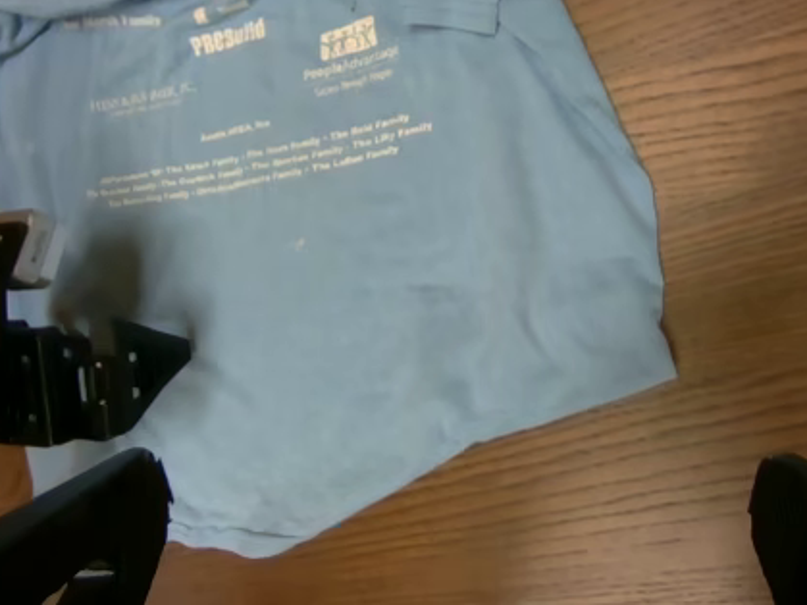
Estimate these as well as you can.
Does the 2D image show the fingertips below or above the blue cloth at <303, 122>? below
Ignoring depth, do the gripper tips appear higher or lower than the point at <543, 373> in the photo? lower
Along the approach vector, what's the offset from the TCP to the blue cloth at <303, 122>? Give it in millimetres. 317 mm
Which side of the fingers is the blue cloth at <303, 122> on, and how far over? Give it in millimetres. left 99 mm
